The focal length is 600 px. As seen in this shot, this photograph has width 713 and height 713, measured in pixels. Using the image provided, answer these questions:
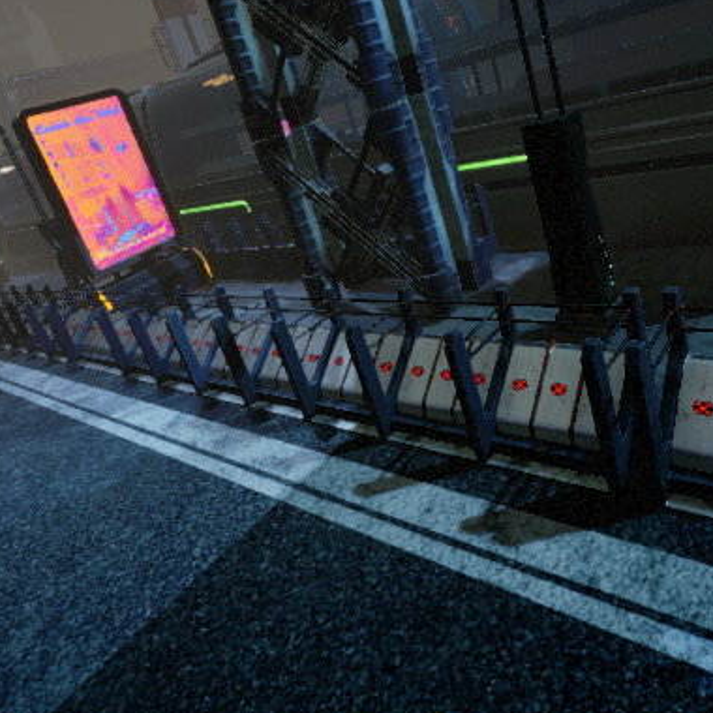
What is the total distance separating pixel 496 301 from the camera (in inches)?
219

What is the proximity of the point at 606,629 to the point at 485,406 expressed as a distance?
213 centimetres

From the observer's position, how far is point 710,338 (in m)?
6.07

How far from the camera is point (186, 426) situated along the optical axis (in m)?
8.17

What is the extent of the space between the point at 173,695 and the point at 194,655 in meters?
0.29

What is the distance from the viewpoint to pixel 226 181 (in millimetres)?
14519

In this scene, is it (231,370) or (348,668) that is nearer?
(348,668)

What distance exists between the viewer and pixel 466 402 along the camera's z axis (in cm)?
525

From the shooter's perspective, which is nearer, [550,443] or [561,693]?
[561,693]

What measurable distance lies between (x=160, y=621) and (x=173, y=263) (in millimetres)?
10203

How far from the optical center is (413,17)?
745cm

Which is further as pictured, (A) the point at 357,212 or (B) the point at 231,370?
(A) the point at 357,212

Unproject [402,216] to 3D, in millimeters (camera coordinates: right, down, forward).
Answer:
(756, -2293, 9465)

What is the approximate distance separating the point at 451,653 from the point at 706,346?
401cm

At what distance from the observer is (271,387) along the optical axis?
26.2ft

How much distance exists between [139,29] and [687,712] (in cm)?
8960

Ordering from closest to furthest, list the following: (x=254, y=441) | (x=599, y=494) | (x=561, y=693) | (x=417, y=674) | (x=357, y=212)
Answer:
(x=561, y=693)
(x=417, y=674)
(x=599, y=494)
(x=254, y=441)
(x=357, y=212)

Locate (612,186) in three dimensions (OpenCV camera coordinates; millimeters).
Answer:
(3817, -2543, 8539)

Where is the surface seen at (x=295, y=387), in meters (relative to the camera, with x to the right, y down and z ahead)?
(-0.68, 0.31, 7.02)

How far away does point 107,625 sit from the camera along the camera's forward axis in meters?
5.38

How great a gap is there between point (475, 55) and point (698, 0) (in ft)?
78.2

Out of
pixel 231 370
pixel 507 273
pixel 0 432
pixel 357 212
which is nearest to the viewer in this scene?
pixel 231 370

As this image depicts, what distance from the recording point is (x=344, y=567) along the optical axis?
198 inches
